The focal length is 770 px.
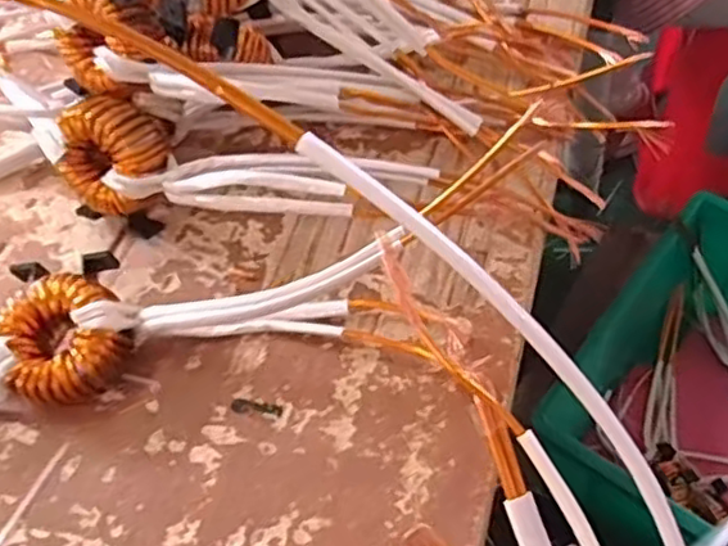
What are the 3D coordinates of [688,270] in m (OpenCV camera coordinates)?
(0.443, -0.004, 0.998)

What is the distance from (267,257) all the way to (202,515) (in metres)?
0.183

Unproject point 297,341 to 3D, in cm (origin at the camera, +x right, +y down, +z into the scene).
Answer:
(-4.0, 4.4, 50.9)

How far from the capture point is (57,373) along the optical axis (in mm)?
487

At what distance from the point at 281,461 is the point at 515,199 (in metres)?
0.235

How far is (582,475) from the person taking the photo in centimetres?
78.7

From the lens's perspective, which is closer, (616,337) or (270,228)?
(270,228)

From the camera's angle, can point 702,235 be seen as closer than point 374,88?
No

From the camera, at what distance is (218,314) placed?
0.512 m

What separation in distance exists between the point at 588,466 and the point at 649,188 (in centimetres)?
77.9

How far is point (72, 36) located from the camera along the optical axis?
56.8 cm

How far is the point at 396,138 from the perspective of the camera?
0.609 meters

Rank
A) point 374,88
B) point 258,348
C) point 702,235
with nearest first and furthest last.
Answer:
point 258,348 → point 374,88 → point 702,235

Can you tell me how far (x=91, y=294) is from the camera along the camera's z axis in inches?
20.12

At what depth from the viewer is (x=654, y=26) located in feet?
3.359

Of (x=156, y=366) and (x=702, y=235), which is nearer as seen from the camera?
(x=156, y=366)

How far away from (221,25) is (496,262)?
26.3cm

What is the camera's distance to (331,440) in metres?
0.464

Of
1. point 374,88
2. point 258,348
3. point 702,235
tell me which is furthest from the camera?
point 702,235

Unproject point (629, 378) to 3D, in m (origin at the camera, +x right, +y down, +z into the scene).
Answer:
(0.362, 0.143, 1.008)

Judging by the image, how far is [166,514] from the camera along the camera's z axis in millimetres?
461

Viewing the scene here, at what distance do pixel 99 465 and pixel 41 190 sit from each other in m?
0.247

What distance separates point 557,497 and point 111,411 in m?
0.313
